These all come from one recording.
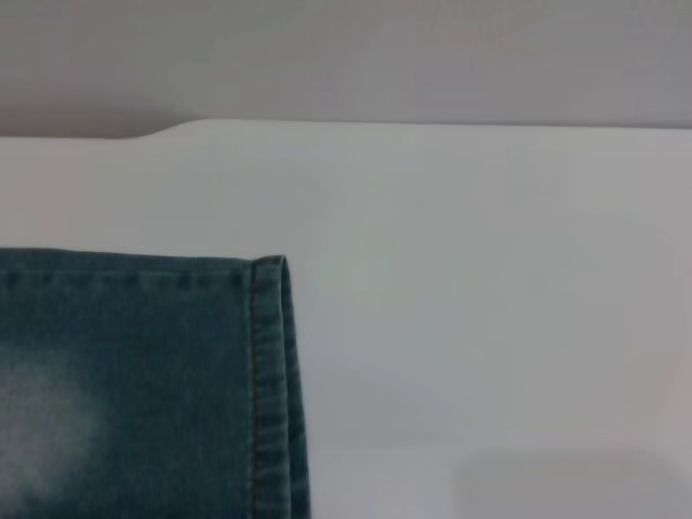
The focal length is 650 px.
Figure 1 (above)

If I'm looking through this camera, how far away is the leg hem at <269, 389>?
317 mm

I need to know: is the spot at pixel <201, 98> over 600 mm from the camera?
No

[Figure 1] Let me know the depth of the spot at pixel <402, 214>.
405 mm

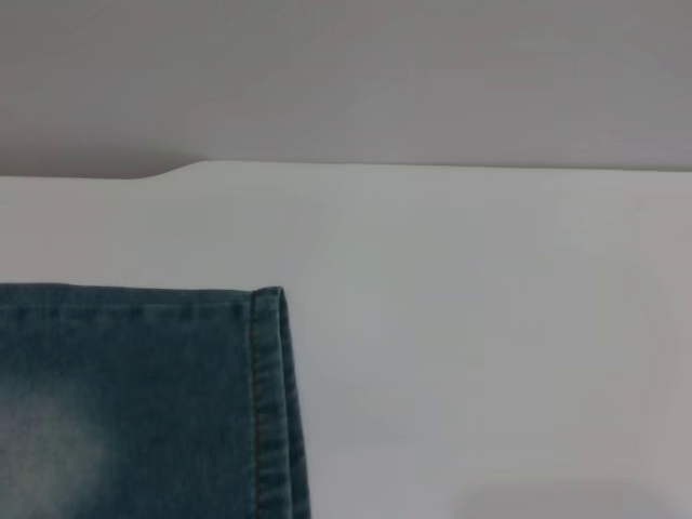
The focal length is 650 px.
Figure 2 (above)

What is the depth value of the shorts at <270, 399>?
339 mm

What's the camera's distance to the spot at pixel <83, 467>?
312 mm

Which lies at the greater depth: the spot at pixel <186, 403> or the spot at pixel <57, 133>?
The spot at pixel <57, 133>

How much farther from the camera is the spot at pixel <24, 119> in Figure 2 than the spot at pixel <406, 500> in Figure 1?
159 mm

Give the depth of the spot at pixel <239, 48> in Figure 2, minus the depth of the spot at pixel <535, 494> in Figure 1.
112 mm

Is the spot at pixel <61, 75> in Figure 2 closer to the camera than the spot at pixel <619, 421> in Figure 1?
No

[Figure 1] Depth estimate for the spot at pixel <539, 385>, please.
331 mm

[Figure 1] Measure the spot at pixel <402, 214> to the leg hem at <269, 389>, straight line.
145 mm

